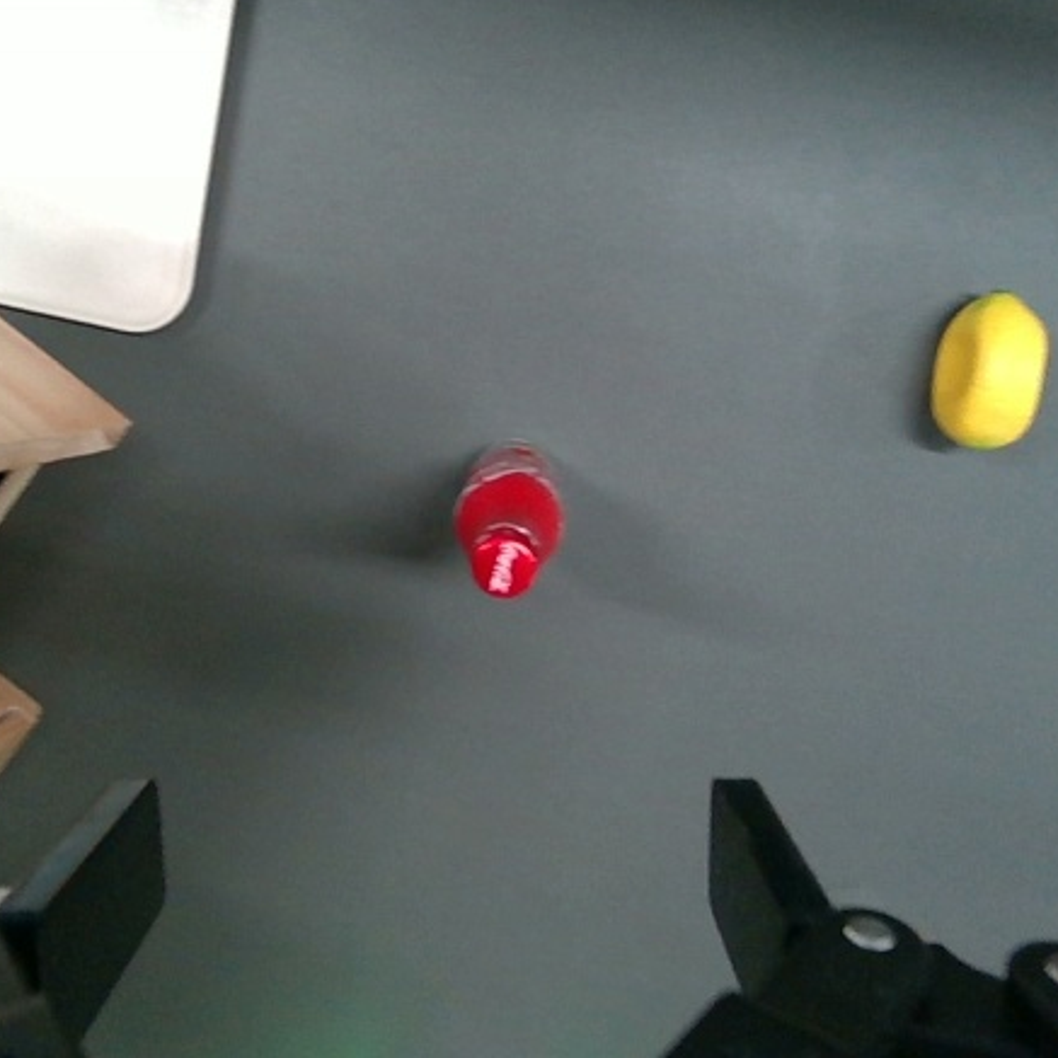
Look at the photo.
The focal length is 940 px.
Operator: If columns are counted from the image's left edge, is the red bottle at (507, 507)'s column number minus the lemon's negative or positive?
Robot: negative
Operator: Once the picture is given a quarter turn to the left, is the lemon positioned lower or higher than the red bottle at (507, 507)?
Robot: higher
